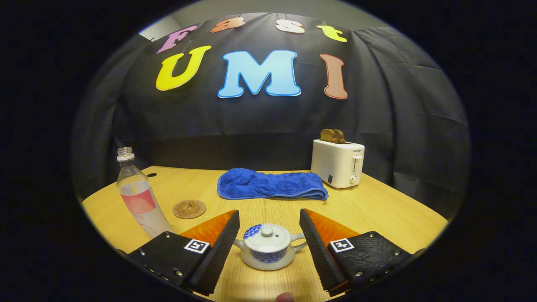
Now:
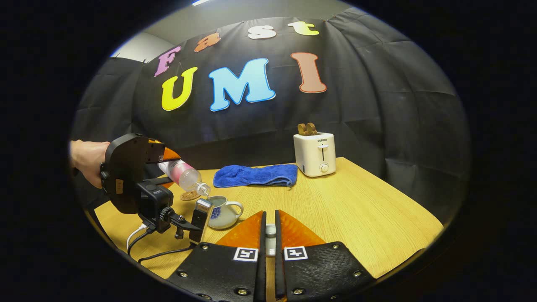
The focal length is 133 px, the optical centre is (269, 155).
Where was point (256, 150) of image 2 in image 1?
[267, 152]
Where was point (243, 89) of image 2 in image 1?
[264, 78]
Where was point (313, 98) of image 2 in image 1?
[333, 104]
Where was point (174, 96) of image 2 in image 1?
[174, 74]
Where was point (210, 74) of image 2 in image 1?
[225, 56]
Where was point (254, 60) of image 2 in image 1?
[281, 51]
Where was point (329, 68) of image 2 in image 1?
[351, 77]
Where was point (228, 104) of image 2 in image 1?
[241, 92]
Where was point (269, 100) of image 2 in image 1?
[292, 96]
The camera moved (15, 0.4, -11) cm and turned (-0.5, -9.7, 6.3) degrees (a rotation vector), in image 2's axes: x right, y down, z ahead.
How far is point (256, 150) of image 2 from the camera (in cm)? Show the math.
Match in image 1: (267, 152)
Lens distortion: small
Without the rotation = (267, 152) rotated by (0.5, 9.7, -6.3) degrees = (289, 150)
Disparity in x = 289 - 256 = 33 px
Pixels from centre = 289 - 269 = 20 px
Depth = (focal length * move right - pixels from centre * move ahead) / disparity = (133 * 15 - 20 * (-11)) / 33 = (1995 - (-220)) / 33 = 2215 / 33 = 67.1 cm
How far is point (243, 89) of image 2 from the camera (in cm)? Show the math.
Match in image 1: (264, 78)
Lens distortion: too large to triangulate
Depth by eye ≈ 59.8 cm
